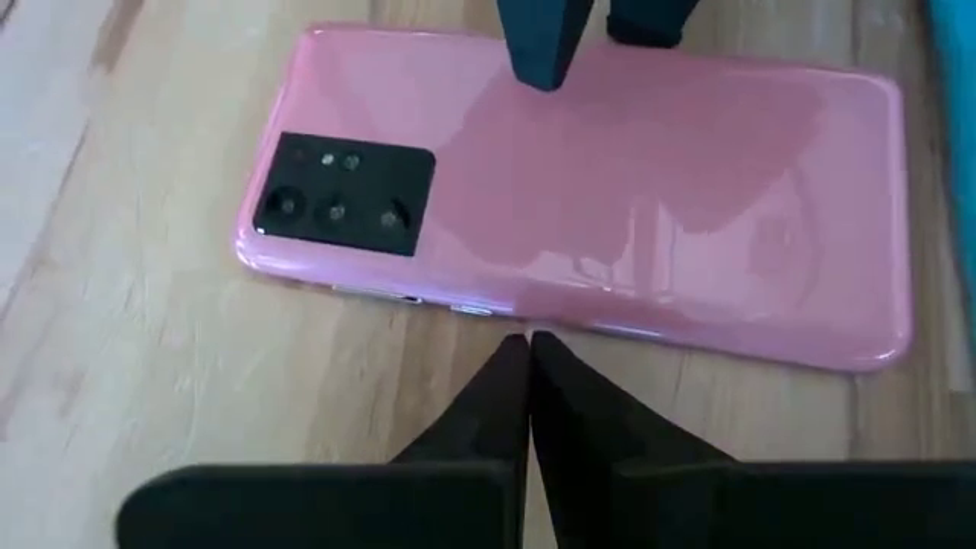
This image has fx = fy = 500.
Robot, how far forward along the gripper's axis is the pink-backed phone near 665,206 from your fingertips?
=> 27 mm
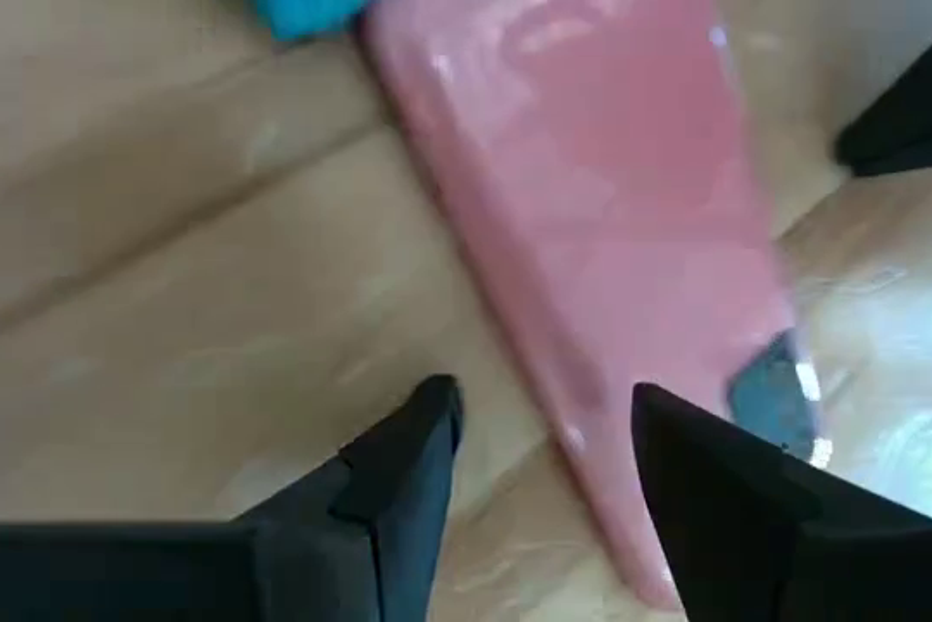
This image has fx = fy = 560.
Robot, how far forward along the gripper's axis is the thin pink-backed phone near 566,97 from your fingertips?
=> 23 mm
